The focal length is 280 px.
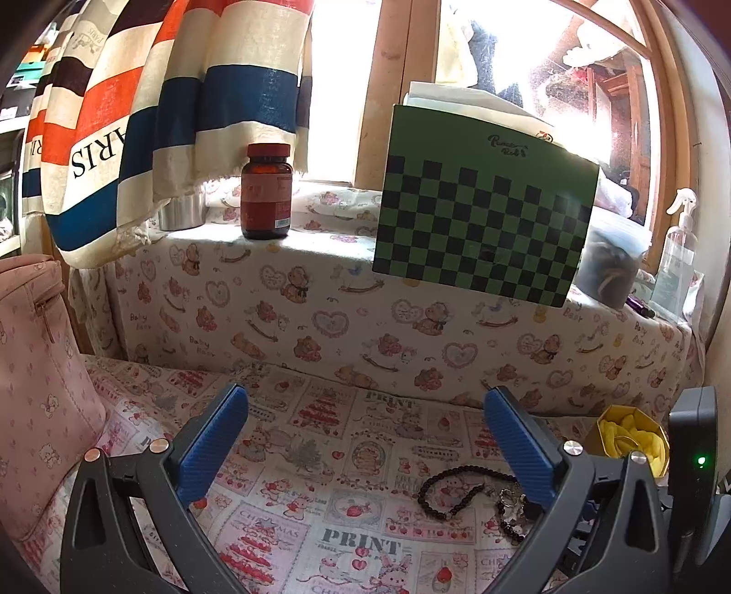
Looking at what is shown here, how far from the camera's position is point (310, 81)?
236 millimetres

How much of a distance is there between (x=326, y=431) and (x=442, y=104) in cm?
30.3

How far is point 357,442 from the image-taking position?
229mm

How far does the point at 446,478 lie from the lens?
7.81 inches

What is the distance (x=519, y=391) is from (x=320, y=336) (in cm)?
23.0

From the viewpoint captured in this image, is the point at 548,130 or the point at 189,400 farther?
the point at 189,400

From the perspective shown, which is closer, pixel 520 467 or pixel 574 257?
pixel 520 467

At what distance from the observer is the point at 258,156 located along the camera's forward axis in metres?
0.241

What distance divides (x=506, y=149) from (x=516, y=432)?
181 millimetres

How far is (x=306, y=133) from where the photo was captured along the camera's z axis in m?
0.267

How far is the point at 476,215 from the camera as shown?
0.608 feet

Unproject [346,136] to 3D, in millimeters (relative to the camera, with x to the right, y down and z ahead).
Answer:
(-25, -251, 364)

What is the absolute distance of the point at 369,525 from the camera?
0.152 meters

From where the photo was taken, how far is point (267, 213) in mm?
261

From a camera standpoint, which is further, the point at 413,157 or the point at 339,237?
the point at 339,237

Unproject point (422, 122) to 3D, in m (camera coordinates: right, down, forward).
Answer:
(0.041, -0.127, 0.163)

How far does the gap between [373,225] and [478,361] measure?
198 millimetres

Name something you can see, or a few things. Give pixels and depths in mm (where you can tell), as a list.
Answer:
- window (525, 60)
- checkered board (484, 214): 184 mm
